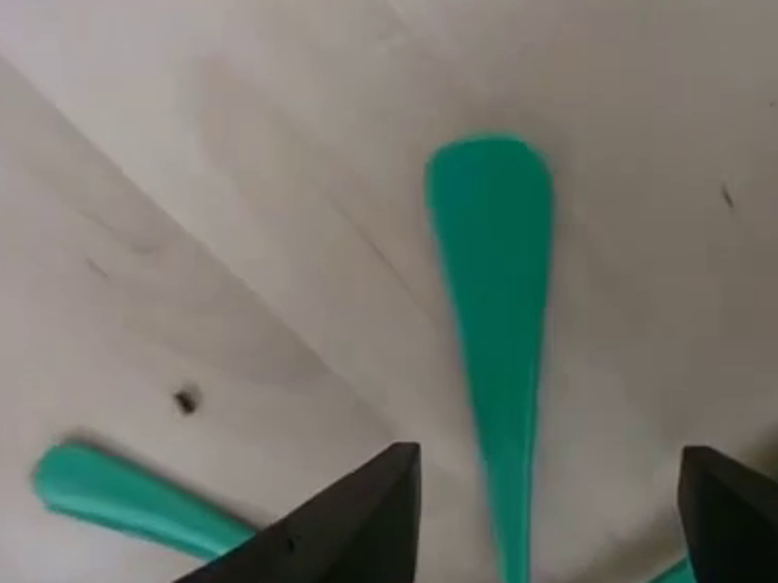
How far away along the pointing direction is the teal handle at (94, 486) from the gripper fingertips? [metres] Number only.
0.020
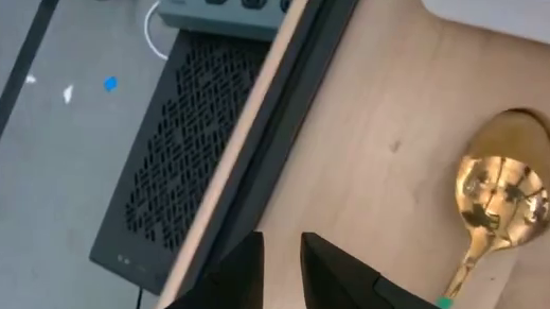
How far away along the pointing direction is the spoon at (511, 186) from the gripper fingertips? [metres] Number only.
0.040
